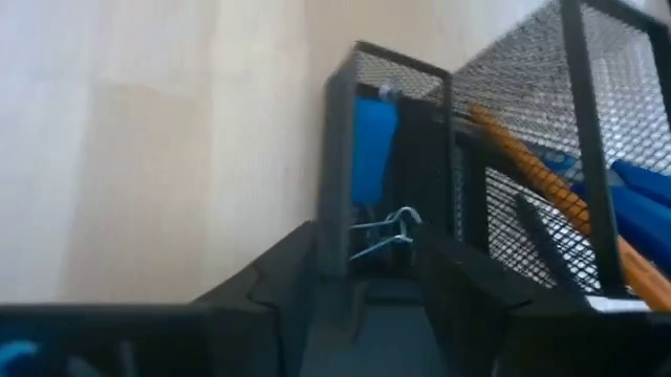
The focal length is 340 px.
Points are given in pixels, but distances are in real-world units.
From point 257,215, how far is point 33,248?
82 mm

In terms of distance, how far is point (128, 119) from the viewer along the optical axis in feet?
0.47

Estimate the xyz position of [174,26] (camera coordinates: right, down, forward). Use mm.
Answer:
(-78, -78, 162)

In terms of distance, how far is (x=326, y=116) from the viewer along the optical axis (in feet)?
0.58

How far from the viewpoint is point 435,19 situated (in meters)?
0.23

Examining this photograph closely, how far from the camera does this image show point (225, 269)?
14.6 centimetres

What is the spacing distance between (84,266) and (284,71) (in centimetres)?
12.5

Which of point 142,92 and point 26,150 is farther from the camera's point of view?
point 142,92

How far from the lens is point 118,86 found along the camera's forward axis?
14.6 centimetres

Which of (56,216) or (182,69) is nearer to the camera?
(56,216)

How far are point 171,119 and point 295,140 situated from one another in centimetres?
5.7

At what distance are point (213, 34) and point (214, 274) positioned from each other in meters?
0.12

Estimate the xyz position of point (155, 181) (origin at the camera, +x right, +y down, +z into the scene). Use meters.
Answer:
(-0.076, -0.003, 0.143)

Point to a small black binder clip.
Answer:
(380, 236)

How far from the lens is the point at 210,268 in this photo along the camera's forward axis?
0.14 m

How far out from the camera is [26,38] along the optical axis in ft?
0.45

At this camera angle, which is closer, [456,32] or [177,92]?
[177,92]

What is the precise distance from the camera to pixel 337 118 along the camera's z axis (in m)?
0.17
